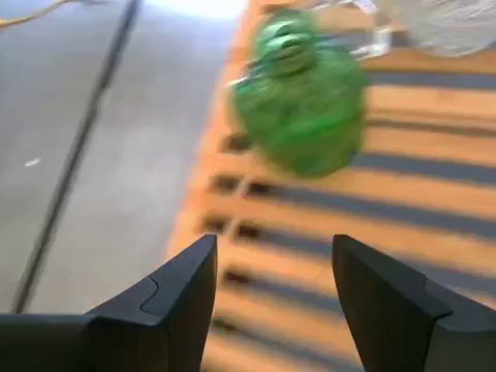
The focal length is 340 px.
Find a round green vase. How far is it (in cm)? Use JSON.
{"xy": [302, 93], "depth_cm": 14.6}
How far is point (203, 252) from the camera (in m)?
0.088
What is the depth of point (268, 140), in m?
0.161
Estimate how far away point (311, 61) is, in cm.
14.0
